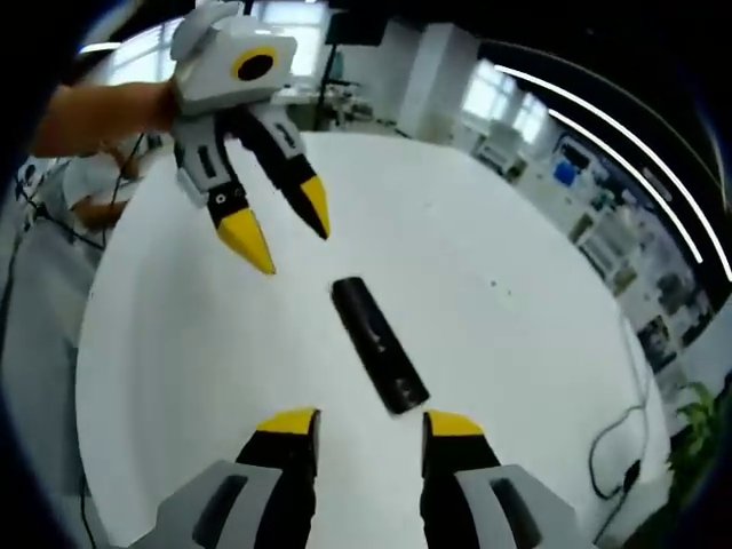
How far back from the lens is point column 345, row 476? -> 15.6 centimeters
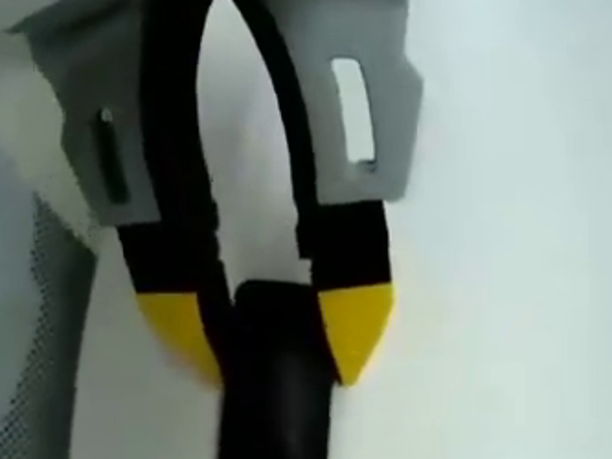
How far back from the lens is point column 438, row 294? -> 14.4 centimeters
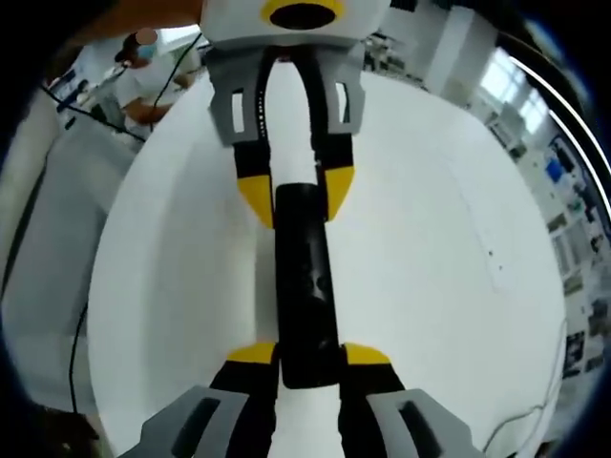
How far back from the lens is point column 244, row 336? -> 16.3 centimeters
